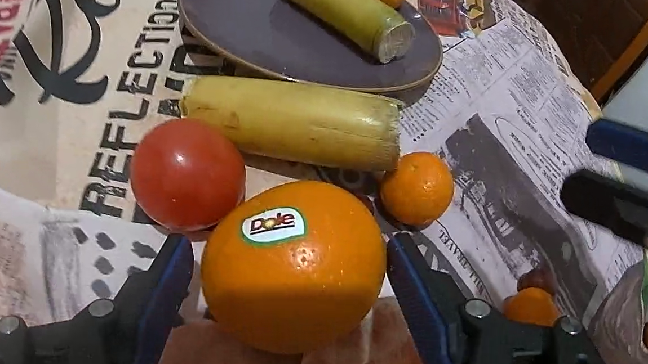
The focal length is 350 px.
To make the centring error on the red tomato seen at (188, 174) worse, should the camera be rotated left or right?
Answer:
Right
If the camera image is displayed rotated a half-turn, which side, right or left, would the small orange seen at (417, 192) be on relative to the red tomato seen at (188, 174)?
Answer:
Left
